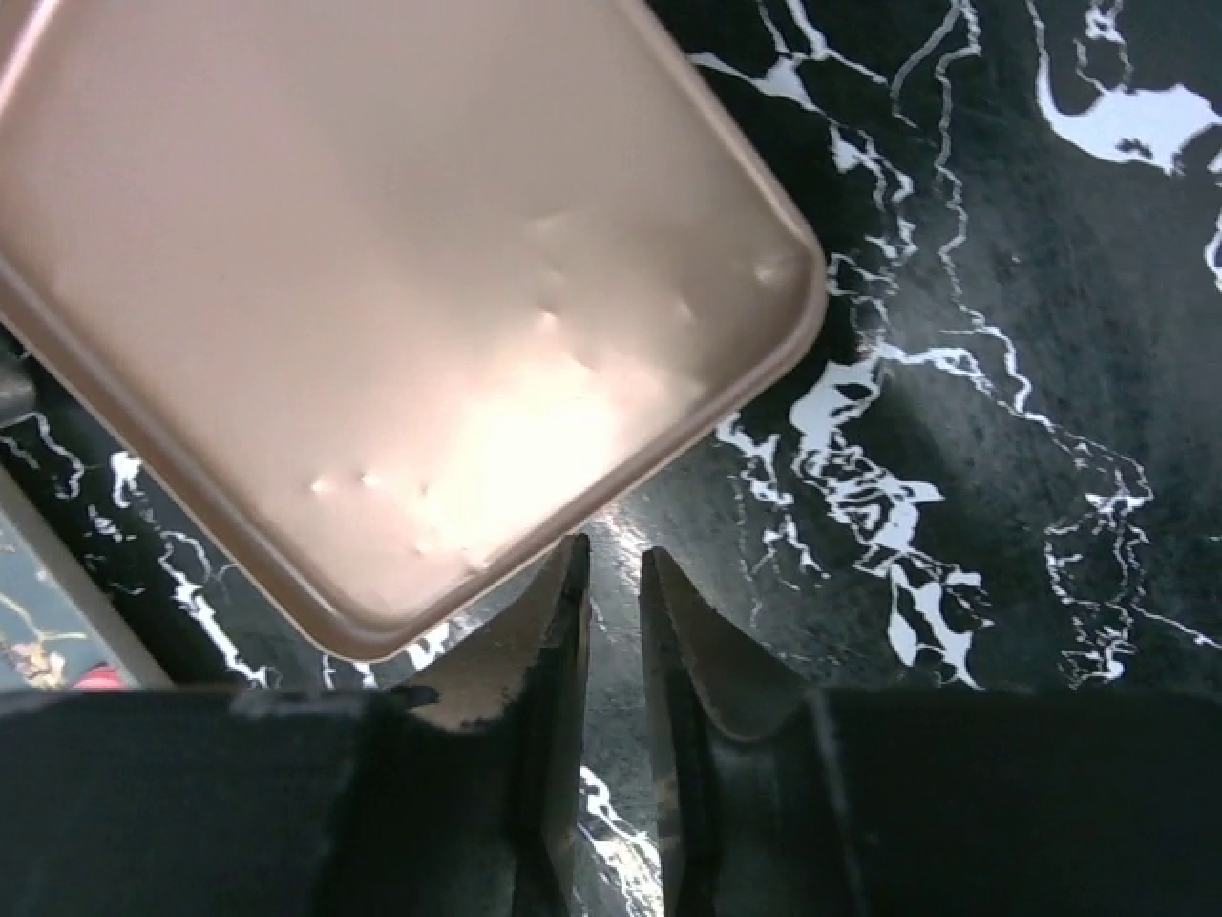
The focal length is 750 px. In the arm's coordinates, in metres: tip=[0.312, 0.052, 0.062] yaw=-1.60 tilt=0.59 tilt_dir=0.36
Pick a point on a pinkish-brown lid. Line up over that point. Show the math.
Pinkish-brown lid: pixel (405, 276)
Where the gripper would land: (659, 480)
Error right in the picture ≈ -0.066 m
Error up in the picture ≈ 0.051 m
Picture right, in the arm's axes = (cos(yaw), sin(yaw)) = (cos(-1.60), sin(-1.60)) = (-0.029, -1.000)
Picture up, in the arm's axes = (-sin(yaw), cos(yaw)) = (1.000, -0.029)
Move = error right * picture right + error up * picture up = -0.066 * (-0.029, -1.000) + 0.051 * (1.000, -0.029) = (0.053, 0.065) m
New position = tip + move = (0.312, 0.052) + (0.053, 0.065) = (0.365, 0.117) m
Length of the move = sqrt(0.053^2 + 0.065^2) = 0.084 m
Lined up already (within 0.02 m)? 0.084 >= 0.02, so no
